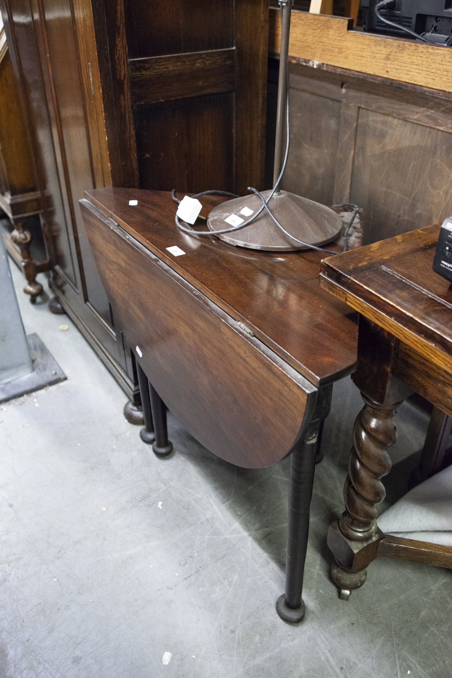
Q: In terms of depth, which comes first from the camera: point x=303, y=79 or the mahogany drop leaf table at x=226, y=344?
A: The mahogany drop leaf table at x=226, y=344.
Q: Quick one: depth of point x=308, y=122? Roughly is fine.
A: 9 ft.
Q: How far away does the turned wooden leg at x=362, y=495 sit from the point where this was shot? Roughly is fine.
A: 7 ft.
